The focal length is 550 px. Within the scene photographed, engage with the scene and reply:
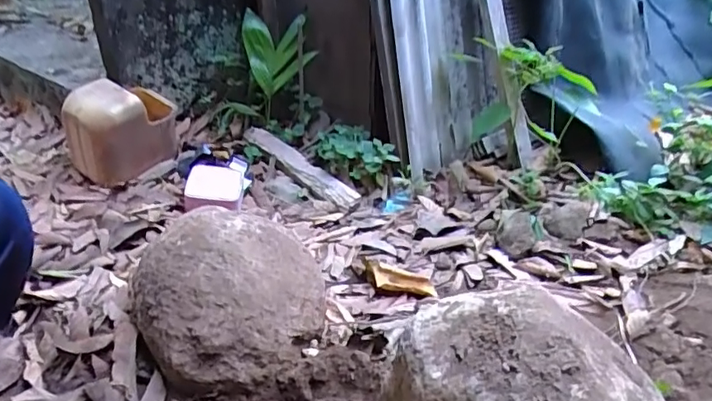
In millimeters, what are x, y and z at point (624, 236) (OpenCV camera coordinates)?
(532, 71, 1088)

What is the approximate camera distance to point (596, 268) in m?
0.986

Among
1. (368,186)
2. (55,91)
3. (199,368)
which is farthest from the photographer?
(55,91)

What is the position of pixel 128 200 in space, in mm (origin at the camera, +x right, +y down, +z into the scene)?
(-452, 1, 1093)

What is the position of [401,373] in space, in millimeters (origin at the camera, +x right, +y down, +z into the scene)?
(43, 163, 520)

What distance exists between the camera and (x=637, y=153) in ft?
4.086

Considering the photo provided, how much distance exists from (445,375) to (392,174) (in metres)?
0.764

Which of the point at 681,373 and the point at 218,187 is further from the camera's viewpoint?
the point at 218,187

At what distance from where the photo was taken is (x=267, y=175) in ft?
4.111

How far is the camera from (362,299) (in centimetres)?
93.0

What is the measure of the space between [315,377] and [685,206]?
86.0 centimetres

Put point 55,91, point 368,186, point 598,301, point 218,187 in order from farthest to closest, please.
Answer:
point 55,91
point 368,186
point 218,187
point 598,301

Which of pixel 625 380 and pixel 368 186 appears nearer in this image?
pixel 625 380

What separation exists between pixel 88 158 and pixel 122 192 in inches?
4.53

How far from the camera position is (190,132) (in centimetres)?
141.1

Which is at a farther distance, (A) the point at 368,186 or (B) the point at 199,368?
(A) the point at 368,186

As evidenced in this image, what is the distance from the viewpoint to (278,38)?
130.3 cm

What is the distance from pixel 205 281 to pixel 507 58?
2.657 feet

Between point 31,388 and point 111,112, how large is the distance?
58.9 cm

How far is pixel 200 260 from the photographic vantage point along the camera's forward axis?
702mm

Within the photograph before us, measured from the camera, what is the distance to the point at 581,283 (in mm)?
955

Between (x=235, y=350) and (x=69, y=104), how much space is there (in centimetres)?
71.4

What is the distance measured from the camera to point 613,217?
1.132 metres
